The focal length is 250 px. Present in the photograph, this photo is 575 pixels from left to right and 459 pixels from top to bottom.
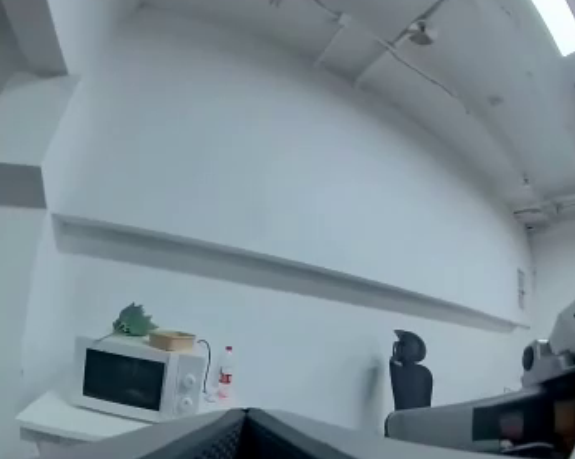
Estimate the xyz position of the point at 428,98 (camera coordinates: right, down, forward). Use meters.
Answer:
(1.219, -1.160, 2.050)

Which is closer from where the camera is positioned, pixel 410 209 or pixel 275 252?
pixel 275 252

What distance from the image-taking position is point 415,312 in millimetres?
1860

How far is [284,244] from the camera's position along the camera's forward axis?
130.4cm

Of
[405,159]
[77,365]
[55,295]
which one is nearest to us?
[77,365]

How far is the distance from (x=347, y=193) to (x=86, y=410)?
1.70 m

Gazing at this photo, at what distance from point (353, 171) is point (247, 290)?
104.6 centimetres

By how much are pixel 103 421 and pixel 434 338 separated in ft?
7.76

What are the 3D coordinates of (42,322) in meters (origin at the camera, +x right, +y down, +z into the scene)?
(-1.102, 0.363, 0.743)

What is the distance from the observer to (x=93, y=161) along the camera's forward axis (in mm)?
988

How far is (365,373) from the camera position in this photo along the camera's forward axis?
1504 mm

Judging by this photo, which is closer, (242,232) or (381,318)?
(242,232)

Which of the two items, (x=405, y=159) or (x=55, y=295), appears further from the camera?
(x=405, y=159)

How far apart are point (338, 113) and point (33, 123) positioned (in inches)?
70.76

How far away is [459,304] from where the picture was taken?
1949 millimetres

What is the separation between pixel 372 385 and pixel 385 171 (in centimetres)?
152.8

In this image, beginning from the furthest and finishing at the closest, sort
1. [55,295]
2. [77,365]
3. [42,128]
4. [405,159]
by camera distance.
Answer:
[405,159] → [55,295] → [42,128] → [77,365]

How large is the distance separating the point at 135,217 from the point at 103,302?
17.45 inches

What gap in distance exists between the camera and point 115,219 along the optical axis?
964mm

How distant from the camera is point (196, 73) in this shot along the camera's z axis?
4.536ft

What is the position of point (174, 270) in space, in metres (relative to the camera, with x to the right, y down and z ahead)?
(-0.563, 0.194, 1.155)

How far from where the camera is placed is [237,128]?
1.39 metres

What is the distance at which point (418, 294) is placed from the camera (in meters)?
1.74
